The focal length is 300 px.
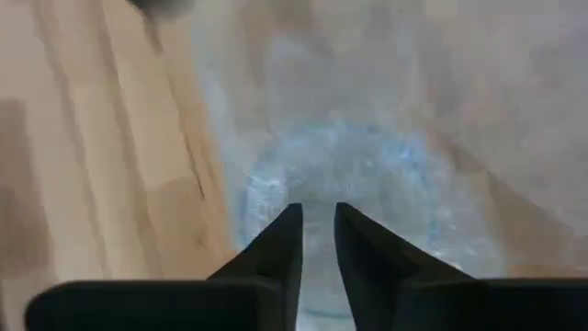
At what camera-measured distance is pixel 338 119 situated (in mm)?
218

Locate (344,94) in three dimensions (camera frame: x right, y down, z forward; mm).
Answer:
(37, -53, 218)

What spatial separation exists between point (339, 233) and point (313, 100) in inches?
5.57

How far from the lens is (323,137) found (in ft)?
0.716

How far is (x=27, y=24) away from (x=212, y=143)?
18.0 centimetres

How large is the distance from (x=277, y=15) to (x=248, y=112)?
76 millimetres

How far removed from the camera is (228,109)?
22.2 centimetres

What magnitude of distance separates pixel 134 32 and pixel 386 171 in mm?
219

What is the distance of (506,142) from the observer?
21.2 centimetres

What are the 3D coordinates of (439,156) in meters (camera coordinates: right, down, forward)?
(0.105, -0.007, 0.214)

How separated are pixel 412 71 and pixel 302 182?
0.114m

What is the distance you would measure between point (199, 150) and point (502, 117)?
222 millimetres

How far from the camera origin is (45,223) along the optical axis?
22.7 centimetres

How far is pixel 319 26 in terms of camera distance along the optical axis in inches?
8.68

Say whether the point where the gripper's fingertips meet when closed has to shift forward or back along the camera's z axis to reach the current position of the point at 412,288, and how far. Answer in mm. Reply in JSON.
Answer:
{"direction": "back", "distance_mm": 56}

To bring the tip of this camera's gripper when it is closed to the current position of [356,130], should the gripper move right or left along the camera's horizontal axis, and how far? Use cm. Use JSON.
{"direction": "right", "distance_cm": 3.5}

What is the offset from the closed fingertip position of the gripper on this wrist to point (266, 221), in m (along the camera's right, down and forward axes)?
(-0.030, 0.022, 0.110)

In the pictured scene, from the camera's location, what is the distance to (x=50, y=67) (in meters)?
0.232

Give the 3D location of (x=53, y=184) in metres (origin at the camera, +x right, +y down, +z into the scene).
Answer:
(-0.186, 0.014, 0.228)

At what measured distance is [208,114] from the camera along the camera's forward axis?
22.3cm

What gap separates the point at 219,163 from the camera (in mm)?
222

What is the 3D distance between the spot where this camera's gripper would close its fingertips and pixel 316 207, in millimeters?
109
